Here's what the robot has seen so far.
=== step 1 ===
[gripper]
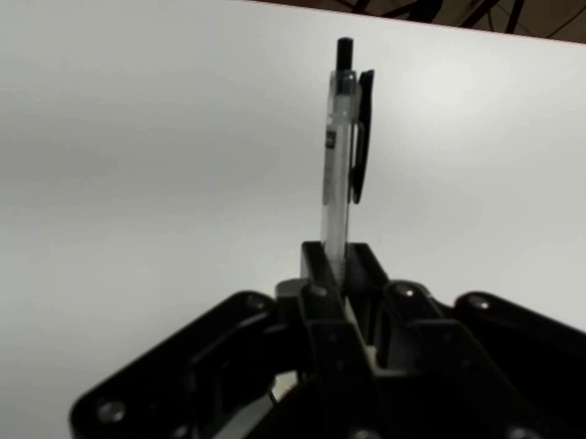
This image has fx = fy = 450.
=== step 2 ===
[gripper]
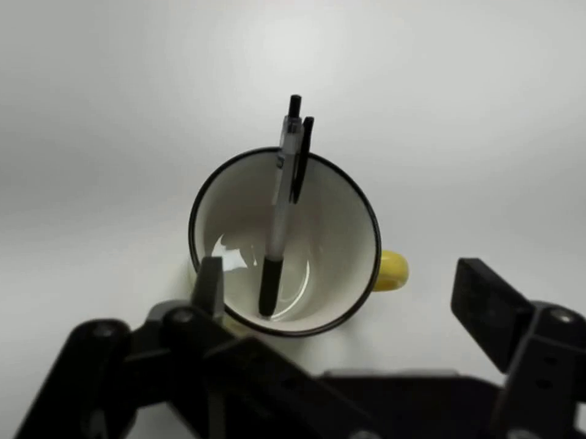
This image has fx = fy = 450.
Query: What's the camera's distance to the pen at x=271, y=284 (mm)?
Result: 246 millimetres.
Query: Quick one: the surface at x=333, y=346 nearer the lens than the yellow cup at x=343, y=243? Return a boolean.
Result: False
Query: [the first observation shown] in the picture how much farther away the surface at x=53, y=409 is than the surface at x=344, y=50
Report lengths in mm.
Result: 168 millimetres.
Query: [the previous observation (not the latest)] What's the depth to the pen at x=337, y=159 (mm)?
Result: 168 millimetres.
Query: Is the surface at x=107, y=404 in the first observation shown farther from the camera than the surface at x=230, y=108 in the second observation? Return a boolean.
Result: False
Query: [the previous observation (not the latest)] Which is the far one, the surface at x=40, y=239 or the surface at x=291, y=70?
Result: The surface at x=291, y=70.
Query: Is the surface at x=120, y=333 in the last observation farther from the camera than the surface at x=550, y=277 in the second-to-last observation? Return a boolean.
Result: False
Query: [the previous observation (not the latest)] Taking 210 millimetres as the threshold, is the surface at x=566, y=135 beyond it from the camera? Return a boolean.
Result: True
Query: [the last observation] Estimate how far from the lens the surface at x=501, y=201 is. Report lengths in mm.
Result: 363 millimetres.
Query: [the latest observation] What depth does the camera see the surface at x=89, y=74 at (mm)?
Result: 299 millimetres.
